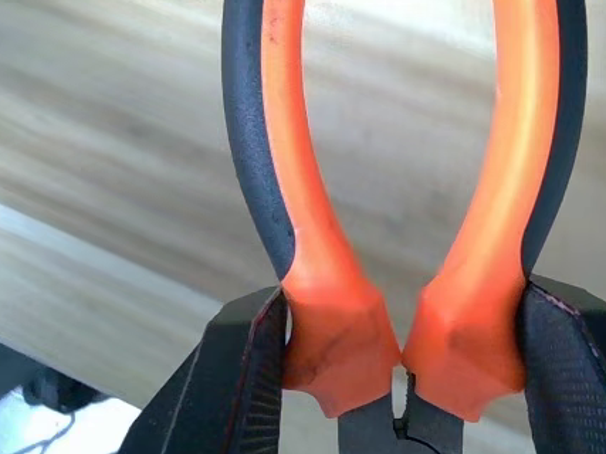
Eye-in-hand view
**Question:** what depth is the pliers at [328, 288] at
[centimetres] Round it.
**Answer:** 9 centimetres

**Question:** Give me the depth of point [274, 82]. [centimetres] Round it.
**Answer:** 8 centimetres

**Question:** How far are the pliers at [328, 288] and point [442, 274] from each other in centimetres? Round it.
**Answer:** 2 centimetres

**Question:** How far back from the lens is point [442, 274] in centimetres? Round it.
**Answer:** 9 centimetres

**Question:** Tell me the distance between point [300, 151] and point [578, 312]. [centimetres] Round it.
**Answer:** 5 centimetres

